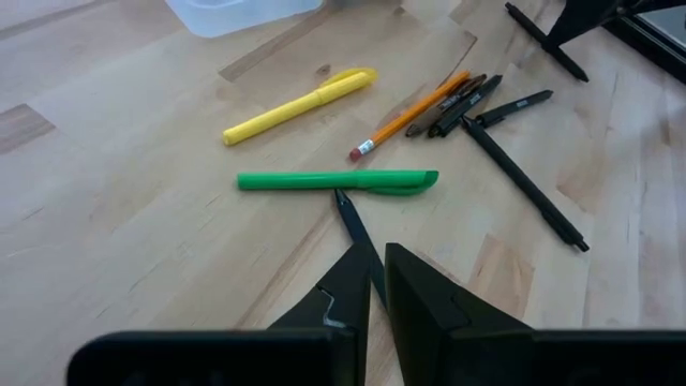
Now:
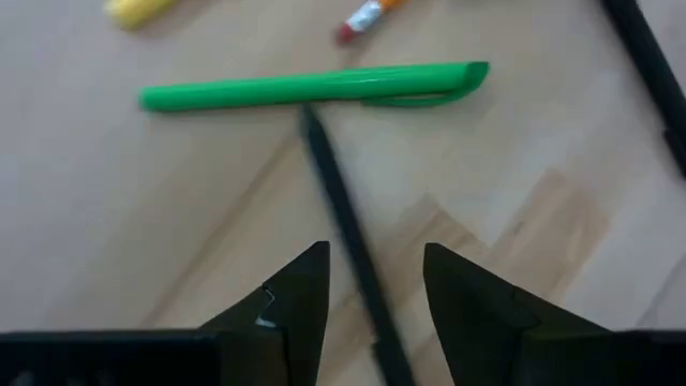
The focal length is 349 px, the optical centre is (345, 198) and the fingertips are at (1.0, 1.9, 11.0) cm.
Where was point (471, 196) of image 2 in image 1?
[444, 249]
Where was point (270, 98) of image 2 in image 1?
[316, 183]
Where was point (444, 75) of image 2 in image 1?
[414, 176]
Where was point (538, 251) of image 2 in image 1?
[497, 287]
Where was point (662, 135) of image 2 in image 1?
[542, 216]
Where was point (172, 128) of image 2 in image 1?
[252, 200]
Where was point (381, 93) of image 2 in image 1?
[379, 185]
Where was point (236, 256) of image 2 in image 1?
[294, 285]
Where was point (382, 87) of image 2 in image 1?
[380, 181]
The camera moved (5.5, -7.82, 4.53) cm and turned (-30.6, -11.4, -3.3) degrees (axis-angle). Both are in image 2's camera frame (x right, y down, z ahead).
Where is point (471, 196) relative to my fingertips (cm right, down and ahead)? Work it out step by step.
Same point in image 1: (444, 249)
Lens distortion: small
With the camera's turn undone = (444, 249) rotated by (30.6, 11.4, 3.3) degrees = (538, 60)
Parallax in y = 60 - 196 = -136 px
Pixels from centre = 60 - 198 = -138 px
Depth = (focal length * move down - pixels from centre * move ahead) / parallax = (349 * (-7.82) - (-138) * 4.53) / (-136) = (-2729.18 - (-625.14)) / (-136) = -2104.04 / (-136) = 15.5 cm
Right of the camera = (x - centre x) * depth / focal length = (471 - 345) * 15.5 / 349 = 5.6 cm
Down from the camera = (y - centre y) * depth / focal length = (196 - 198) * 15.5 / 349 = -0.1 cm
From the fingertips = (right, down, depth) - fingertips = (5.6, -0.1, 15.5) - (1.0, 1.9, 11.0) = (4.6, -2.0, 4.5) cm
Would the fingertips close on that exact spot? no
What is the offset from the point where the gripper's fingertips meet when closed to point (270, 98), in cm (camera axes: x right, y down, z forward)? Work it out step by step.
Same point in image 1: (316, 183)
Lens distortion: small
With the camera's turn undone = (316, 183) rotated by (30.6, 11.4, 3.3) degrees = (396, -30)
Parallax in y = -30 - 98 = -128 px
Pixels from centre = -30 - 198 = -228 px
Depth = (focal length * move down - pixels from centre * move ahead) / parallax = (349 * (-7.82) - (-228) * 4.53) / (-128) = (-2729.18 - (-1032.84)) / (-128) = -1696.34 / (-128) = 13.3 cm
Right of the camera = (x - centre x) * depth / focal length = (270 - 345) * 13.3 / 349 = -2.9 cm
Down from the camera = (y - centre y) * depth / focal length = (98 - 198) * 13.3 / 349 = -3.8 cm
From the fingertips = (right, down, depth) - fingertips = (-2.9, -3.8, 13.3) - (1.0, 1.9, 11.0) = (-3.9, -5.7, 2.3) cm
Would the fingertips close on that exact spot? no
